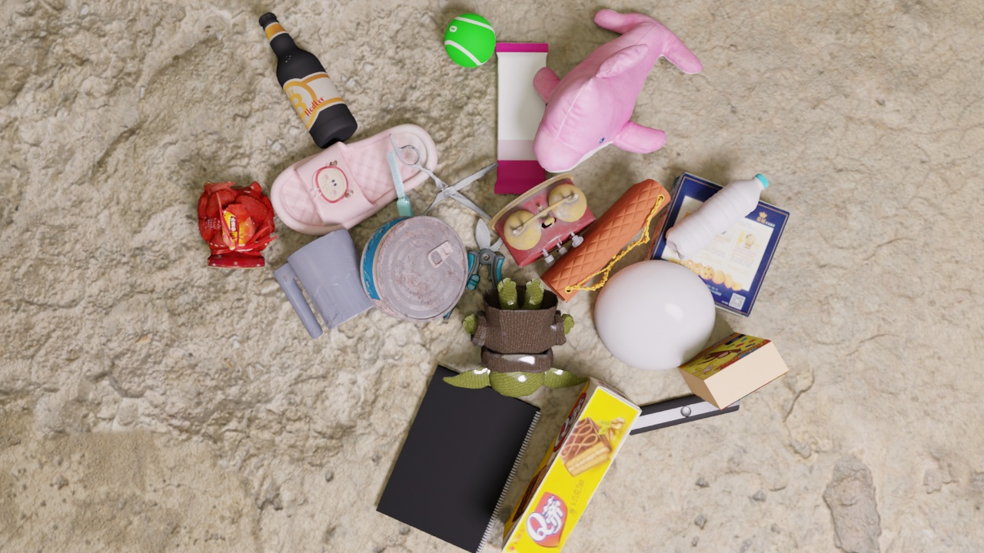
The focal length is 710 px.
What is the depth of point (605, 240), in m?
0.838
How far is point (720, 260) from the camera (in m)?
0.876
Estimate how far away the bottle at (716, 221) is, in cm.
85.3
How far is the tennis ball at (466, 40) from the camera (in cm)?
89.4
